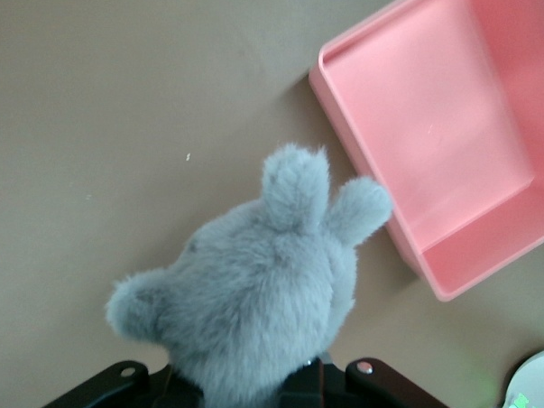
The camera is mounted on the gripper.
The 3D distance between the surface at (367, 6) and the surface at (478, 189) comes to two hundred ninety millimetres.
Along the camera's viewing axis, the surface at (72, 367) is four hundred eighty-two millimetres out.
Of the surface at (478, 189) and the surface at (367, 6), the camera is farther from the surface at (478, 189).
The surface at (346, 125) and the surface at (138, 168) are two hundred fifty-four millimetres apart.
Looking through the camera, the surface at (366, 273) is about four hundred ninety-eight millimetres away.
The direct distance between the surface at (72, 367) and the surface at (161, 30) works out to four hundred fifty-seven millimetres.
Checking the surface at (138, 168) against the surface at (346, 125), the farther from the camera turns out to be the surface at (138, 168).
